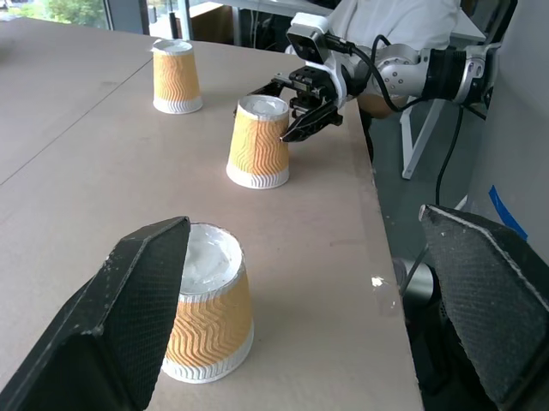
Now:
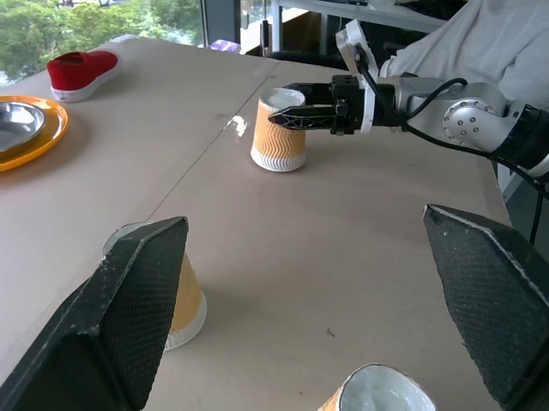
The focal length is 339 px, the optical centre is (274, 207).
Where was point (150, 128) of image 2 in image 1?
[31, 95]
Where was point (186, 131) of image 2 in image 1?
[71, 97]
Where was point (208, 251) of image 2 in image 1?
[86, 189]
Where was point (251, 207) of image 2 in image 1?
[133, 154]
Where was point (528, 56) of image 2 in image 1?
[397, 33]
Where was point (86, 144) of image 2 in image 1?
out of view
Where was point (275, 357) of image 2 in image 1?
hidden
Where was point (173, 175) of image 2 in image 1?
[55, 133]
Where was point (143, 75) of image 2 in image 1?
[26, 51]
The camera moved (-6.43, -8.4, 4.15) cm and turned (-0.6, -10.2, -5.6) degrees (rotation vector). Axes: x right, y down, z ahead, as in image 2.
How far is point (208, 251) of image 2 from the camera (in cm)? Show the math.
Same point in image 1: (86, 189)
Lens distortion: small
Without the rotation = (86, 189) rotated by (0.6, 10.2, 5.6) degrees = (161, 173)
Parallax in y = 173 - 251 = -78 px
Pixels from centre = 173 - 207 = -34 px
Depth = (focal length · move down - pixels from centre · move ahead) / parallax = (339 · (-8.4) - (-34) · 4.15) / (-78) = (-2847.6 - (-141.1)) / (-78) = -2706.5 / (-78) = 34.7 cm
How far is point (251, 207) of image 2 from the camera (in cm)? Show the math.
Same point in image 1: (133, 154)
Lens distortion: small
Without the rotation = (133, 154) rotated by (0.6, 10.2, 5.6) degrees = (205, 143)
Parallax in y = 143 - 207 = -64 px
Pixels from centre = 143 - 207 = -64 px
Depth = (focal length · move down - pixels from centre · move ahead) / parallax = (339 · (-8.4) - (-64) · 4.15) / (-64) = (-2847.6 - (-265.6)) / (-64) = -2582 / (-64) = 40.3 cm
